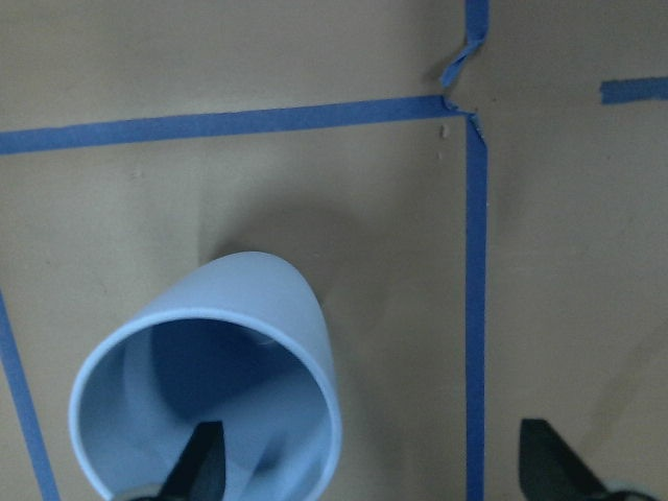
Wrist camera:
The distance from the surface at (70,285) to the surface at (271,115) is 13.0 centimetres.
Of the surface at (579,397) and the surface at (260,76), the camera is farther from the surface at (579,397).
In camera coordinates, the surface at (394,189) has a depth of 22.5 centimetres.
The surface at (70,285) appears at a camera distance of 23.7 centimetres.
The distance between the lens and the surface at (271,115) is 21.5 centimetres.
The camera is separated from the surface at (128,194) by 22.5 centimetres.
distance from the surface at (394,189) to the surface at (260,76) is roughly 7.8 centimetres
